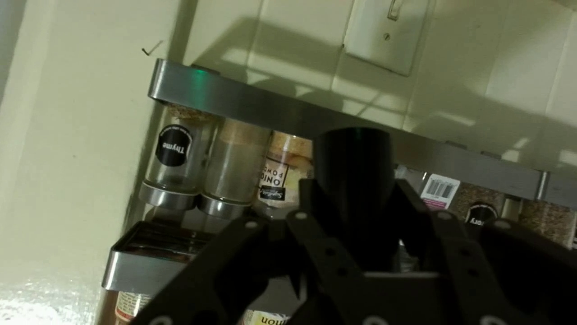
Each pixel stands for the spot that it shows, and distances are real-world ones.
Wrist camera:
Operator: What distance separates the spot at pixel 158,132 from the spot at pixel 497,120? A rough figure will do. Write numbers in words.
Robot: thirty-four centimetres
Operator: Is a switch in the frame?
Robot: yes
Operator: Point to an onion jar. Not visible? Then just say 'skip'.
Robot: 282,175
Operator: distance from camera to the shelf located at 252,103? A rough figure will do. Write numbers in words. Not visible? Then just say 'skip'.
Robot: twenty-one centimetres
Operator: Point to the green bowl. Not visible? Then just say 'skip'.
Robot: skip
